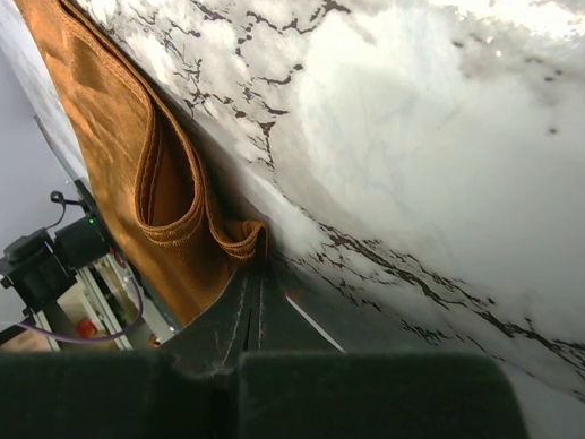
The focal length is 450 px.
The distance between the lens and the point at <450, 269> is 0.075 m.
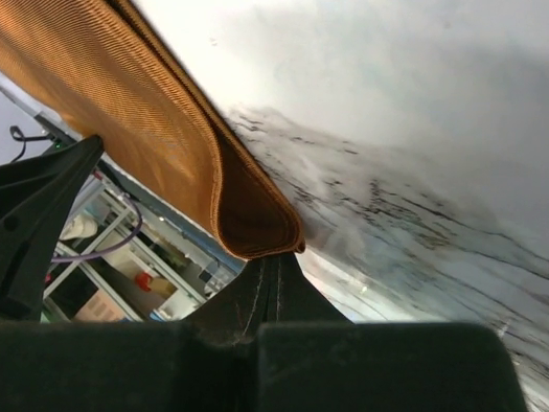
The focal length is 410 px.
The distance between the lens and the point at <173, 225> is 0.505 m.
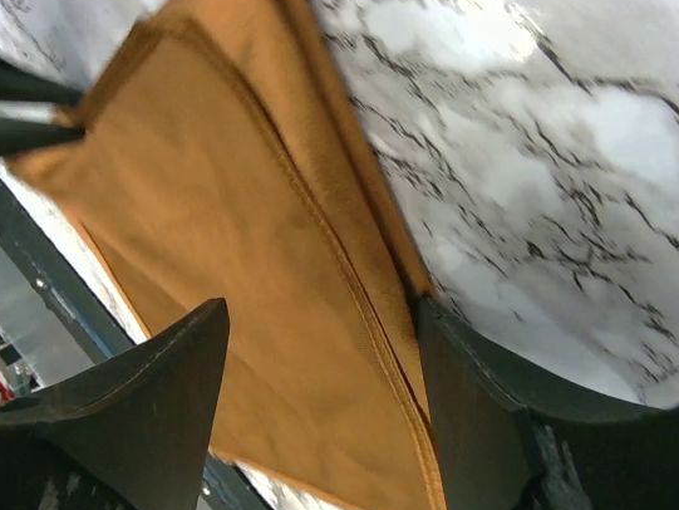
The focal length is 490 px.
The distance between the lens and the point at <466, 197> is 0.124 m.
